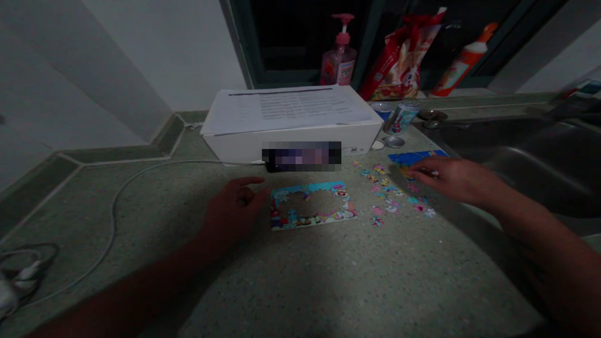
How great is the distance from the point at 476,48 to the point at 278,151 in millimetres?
662

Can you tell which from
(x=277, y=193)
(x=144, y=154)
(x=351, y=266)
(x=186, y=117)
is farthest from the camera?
(x=186, y=117)

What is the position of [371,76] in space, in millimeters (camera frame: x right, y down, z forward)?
(217, -374, 509)

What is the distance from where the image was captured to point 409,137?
47.4 cm

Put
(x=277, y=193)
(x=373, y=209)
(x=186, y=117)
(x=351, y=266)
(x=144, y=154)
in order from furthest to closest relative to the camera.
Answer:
1. (x=186, y=117)
2. (x=144, y=154)
3. (x=277, y=193)
4. (x=373, y=209)
5. (x=351, y=266)

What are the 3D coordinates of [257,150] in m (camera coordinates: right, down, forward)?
(-0.088, -0.052, 0.379)

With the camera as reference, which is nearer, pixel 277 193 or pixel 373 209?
pixel 373 209

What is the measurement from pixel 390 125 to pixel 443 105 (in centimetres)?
34.0

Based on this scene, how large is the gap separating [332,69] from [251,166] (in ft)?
1.28

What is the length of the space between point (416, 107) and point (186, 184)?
1.895 feet

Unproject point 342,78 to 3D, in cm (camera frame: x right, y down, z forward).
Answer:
(11.9, -33.6, 47.7)

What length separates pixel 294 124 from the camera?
0.34m

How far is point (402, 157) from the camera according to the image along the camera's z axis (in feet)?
1.40

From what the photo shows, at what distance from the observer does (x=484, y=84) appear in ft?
2.17

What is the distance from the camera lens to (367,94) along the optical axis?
547 millimetres

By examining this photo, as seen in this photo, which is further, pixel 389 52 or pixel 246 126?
pixel 389 52

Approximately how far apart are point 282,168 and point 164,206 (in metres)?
0.24

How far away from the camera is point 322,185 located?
37.7 centimetres

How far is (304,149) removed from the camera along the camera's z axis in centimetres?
37.8

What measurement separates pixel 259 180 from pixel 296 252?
0.524 ft

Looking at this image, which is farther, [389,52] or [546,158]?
[546,158]

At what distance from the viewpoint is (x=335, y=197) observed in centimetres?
35.4

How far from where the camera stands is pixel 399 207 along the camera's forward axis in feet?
1.09
